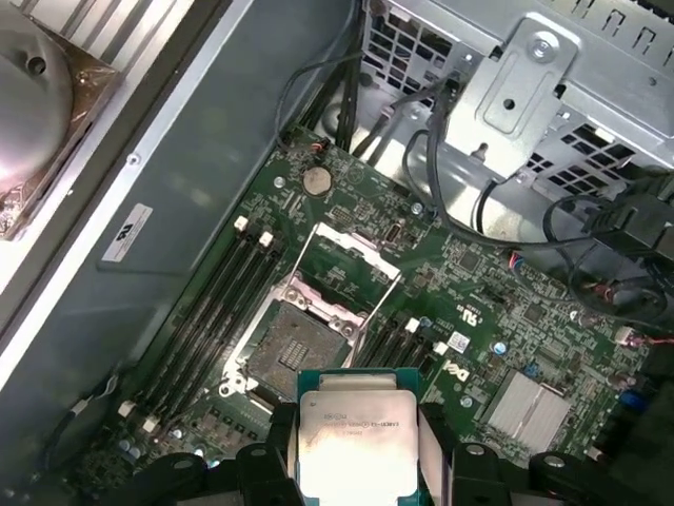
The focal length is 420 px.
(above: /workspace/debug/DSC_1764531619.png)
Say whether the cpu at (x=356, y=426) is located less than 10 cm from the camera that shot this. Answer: No.
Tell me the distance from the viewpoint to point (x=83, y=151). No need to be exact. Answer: 33 cm.
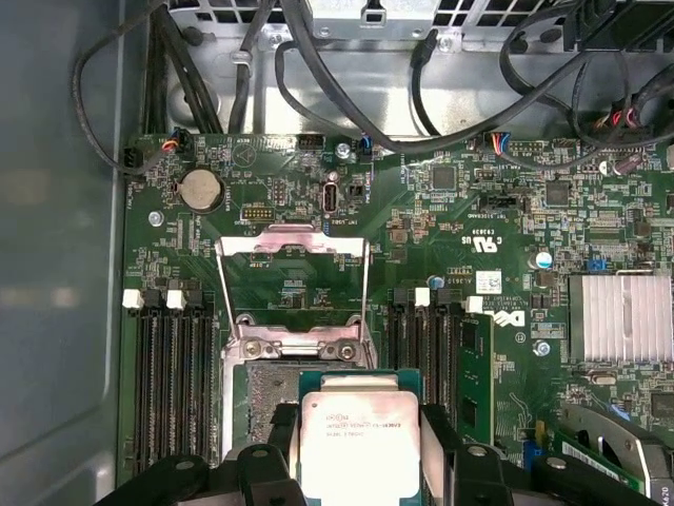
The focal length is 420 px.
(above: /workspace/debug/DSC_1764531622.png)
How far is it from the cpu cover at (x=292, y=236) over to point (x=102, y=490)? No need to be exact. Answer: 15 cm.
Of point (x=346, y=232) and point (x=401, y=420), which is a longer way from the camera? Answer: Point (x=346, y=232).
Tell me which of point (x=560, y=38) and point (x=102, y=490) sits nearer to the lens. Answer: Point (x=102, y=490).
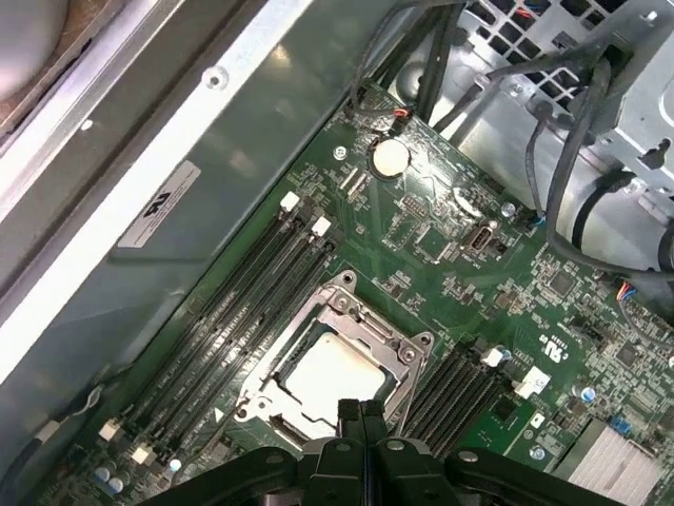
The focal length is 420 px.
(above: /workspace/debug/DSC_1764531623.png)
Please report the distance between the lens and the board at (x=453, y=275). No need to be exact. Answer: 24 cm.
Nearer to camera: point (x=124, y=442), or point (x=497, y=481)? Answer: Point (x=497, y=481).
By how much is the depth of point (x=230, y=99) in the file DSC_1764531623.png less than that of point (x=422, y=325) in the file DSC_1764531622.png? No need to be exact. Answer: 12 cm.
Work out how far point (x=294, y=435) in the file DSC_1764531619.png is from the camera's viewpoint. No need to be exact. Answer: 14 cm.
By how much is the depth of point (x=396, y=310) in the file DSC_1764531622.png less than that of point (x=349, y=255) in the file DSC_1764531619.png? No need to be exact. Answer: 10 cm.
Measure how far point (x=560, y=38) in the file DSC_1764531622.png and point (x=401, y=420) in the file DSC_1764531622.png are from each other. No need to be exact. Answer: 22 cm.
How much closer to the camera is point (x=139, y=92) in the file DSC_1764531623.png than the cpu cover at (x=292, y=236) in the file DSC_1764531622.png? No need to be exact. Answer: 13 cm.
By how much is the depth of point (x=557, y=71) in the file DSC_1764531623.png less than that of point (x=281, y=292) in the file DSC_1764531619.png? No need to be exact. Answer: 7 cm.
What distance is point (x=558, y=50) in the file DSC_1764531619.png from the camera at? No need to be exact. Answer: 22 cm.
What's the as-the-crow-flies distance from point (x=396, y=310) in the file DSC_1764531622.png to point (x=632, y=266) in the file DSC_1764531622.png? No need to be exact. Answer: 12 cm.
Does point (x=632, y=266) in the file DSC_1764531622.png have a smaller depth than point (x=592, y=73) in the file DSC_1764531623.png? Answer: No.
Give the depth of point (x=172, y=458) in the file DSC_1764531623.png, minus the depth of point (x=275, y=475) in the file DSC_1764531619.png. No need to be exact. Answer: 12 cm.
